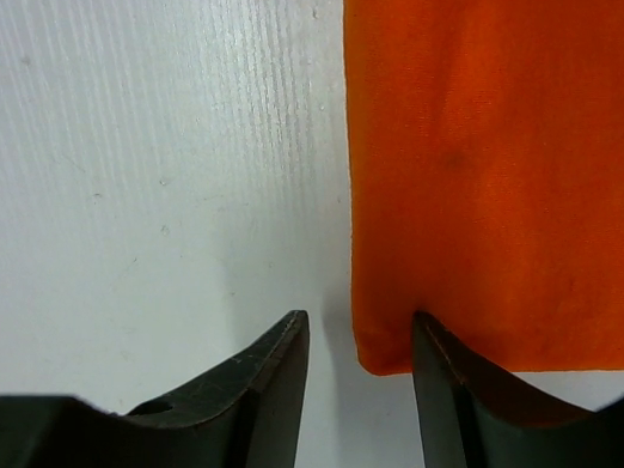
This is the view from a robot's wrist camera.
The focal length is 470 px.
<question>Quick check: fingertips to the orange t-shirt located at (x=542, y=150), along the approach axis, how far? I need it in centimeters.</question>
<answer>About 3.0 centimeters, forward only.</answer>
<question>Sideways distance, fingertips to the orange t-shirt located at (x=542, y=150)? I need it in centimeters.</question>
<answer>5.3 centimeters to the right, approximately.</answer>
